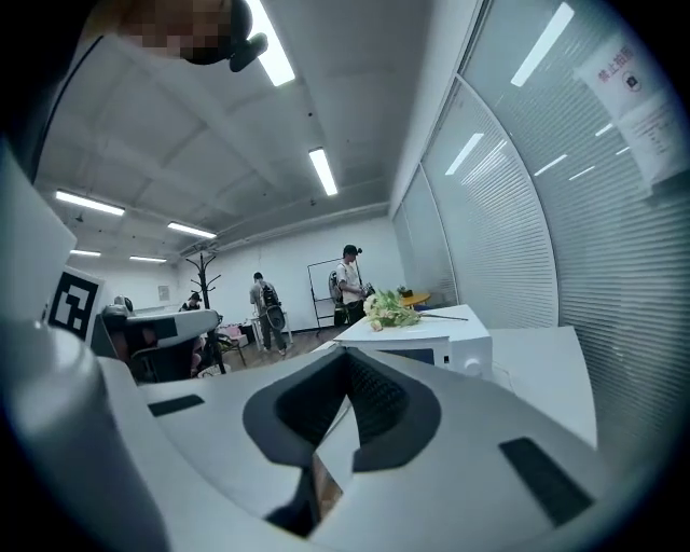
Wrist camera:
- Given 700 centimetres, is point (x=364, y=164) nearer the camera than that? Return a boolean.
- True
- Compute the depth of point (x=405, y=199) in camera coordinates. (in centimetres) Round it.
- 255 centimetres
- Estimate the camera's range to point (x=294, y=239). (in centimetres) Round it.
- 440 centimetres
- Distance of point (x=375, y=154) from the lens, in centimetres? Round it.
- 298 centimetres
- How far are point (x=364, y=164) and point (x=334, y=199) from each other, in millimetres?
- 1191 millimetres
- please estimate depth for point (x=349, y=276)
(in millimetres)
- 2611 millimetres
